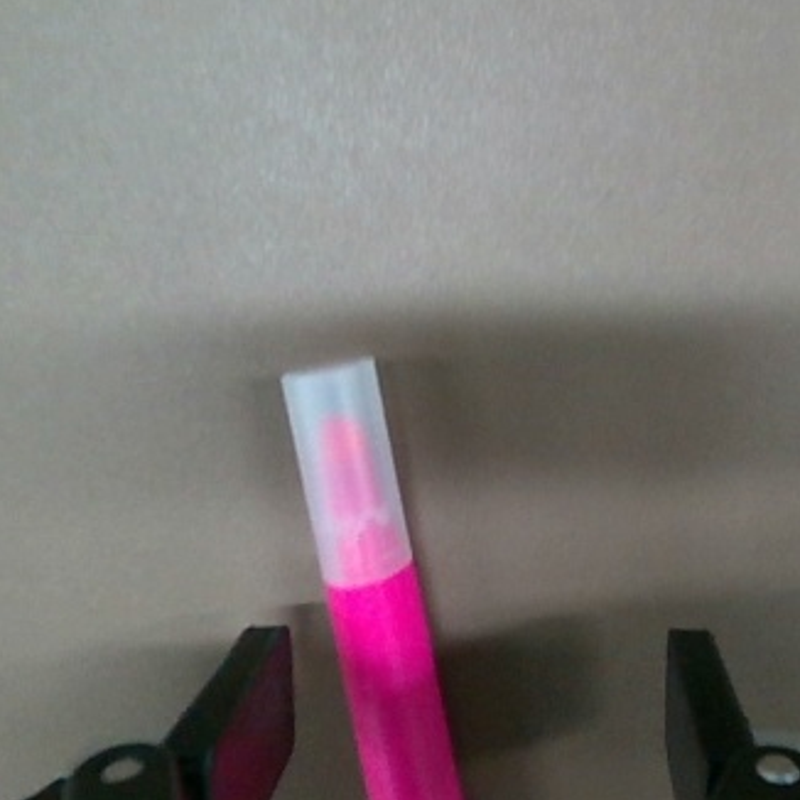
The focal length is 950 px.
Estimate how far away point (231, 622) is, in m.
0.163
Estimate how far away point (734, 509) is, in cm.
16.6
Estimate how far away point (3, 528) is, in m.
0.160
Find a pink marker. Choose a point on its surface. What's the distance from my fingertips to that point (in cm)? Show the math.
Where the fingertips would meet: at (477, 674), depth ≈ 16.4 cm
Pink marker: at (379, 700), depth ≈ 15.5 cm
Ahead = object depth − fingertip depth = 15.5 − 16.4 = -0.9 cm
Right of the fingertips ≈ -1.6 cm
Down from the fingertips ≈ 0.1 cm
Total distance = √(ahead² + right² + down²) = √((-0.9)² + (-1.6)² + 0.1²) = 1.8 cm
